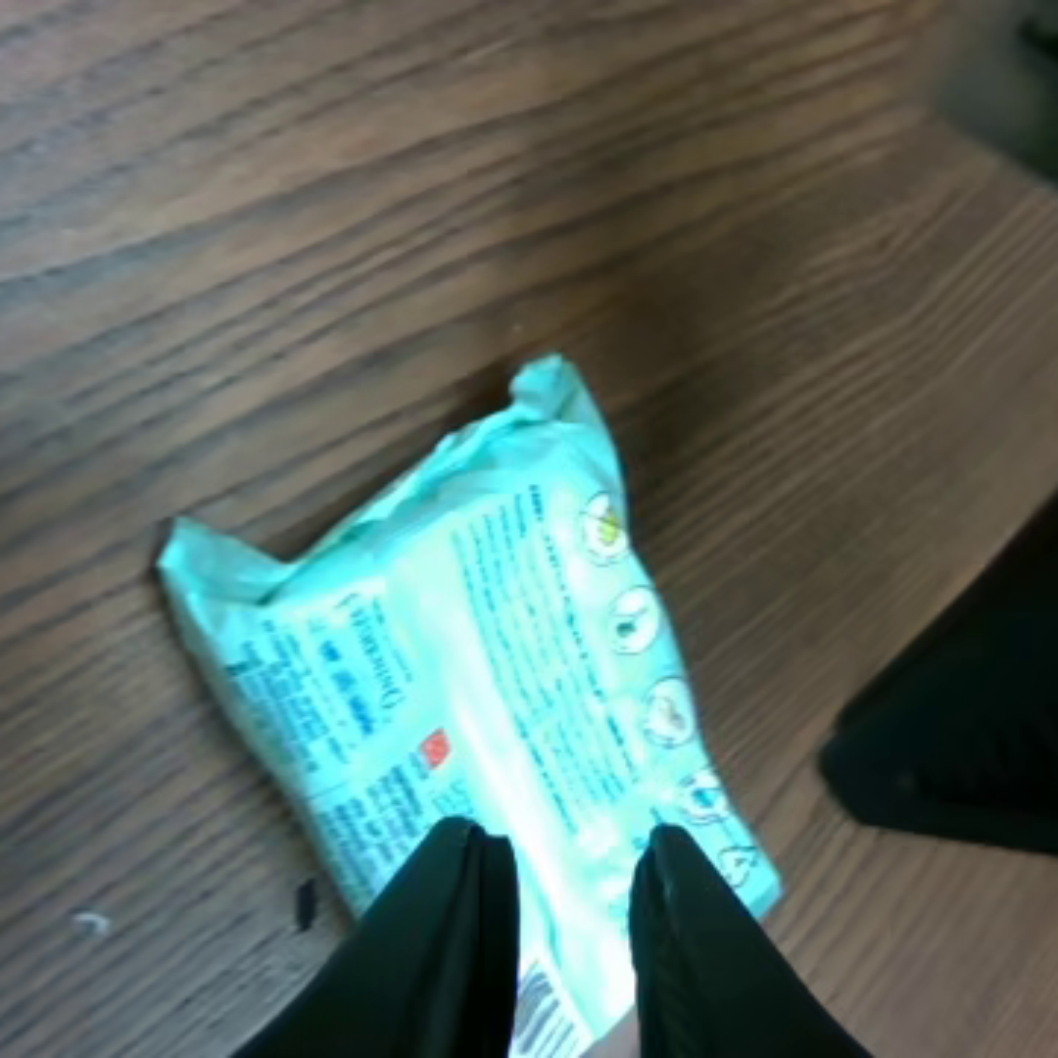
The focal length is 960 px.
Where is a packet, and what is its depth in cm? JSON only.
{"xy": [439, 665], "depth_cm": 14.9}
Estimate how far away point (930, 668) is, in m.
0.142
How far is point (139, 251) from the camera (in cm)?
14.9
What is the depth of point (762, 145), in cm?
21.7
